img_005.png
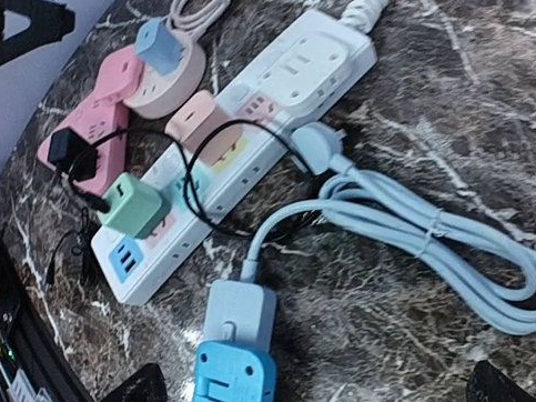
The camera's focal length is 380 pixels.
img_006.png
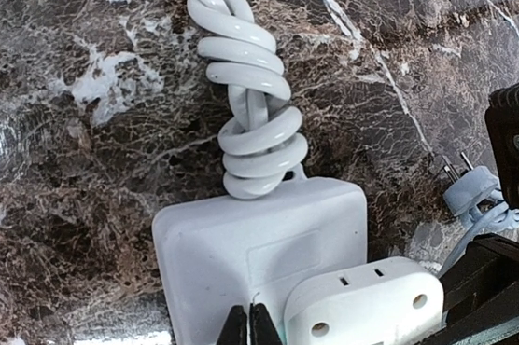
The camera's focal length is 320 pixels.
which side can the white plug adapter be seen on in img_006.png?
right
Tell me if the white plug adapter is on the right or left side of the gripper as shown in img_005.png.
left
